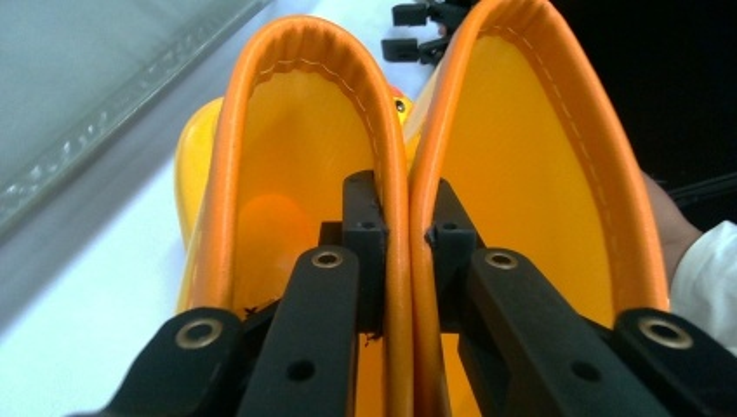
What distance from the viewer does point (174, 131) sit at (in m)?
0.33

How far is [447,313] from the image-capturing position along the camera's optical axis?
0.09m

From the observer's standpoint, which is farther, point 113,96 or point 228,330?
point 113,96

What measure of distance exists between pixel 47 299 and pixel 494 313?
0.32 metres

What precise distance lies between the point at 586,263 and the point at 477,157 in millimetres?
63

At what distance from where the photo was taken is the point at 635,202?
136 mm

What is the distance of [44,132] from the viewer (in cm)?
28.7

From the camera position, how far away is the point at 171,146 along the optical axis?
1.068 ft

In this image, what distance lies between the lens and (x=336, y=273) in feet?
0.24

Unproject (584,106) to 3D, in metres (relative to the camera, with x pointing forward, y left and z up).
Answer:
(0.157, -0.092, 0.042)

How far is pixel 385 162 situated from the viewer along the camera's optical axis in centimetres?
9.8

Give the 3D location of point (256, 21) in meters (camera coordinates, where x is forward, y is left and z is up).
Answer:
(0.396, 0.117, 0.197)

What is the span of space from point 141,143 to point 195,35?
122mm

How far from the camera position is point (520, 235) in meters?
0.17

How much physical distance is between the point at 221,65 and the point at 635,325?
0.39 metres

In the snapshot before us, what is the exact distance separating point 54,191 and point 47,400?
146 millimetres

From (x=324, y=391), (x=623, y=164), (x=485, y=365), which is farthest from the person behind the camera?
(x=623, y=164)

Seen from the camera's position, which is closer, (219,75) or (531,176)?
(531,176)

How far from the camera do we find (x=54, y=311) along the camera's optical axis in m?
0.26

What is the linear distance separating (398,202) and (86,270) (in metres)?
0.29

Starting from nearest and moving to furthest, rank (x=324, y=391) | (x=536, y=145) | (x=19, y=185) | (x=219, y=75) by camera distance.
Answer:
(x=324, y=391) → (x=536, y=145) → (x=19, y=185) → (x=219, y=75)

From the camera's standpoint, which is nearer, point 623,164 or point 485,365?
point 485,365

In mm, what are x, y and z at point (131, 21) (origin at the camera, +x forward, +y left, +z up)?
(339, 214, 169)
